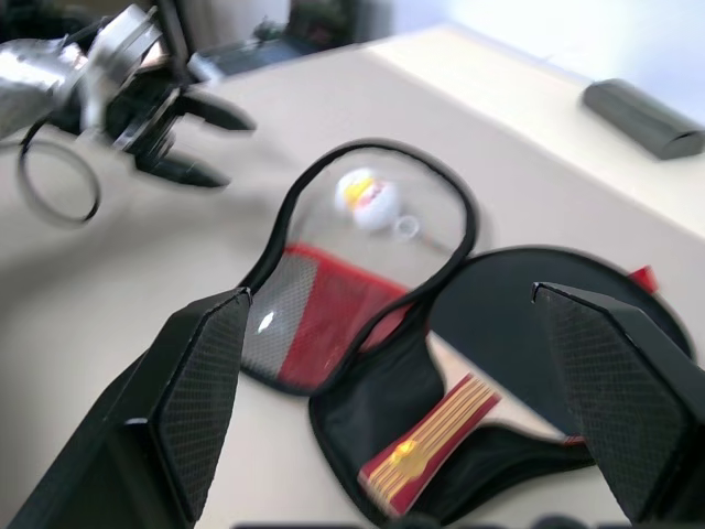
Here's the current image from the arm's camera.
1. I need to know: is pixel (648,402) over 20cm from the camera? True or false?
False.
